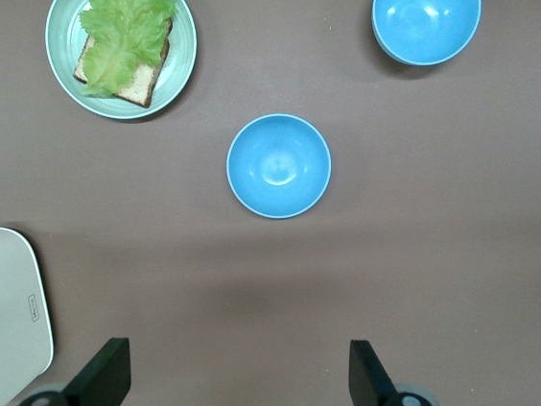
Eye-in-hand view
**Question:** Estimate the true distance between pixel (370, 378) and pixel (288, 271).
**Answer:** 433mm.

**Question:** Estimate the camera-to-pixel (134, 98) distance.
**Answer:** 499mm.

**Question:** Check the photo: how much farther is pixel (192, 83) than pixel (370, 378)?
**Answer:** 396mm.

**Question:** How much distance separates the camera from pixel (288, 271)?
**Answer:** 549mm.

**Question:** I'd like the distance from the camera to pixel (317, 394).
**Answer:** 574mm.

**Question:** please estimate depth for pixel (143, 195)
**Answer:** 533mm.

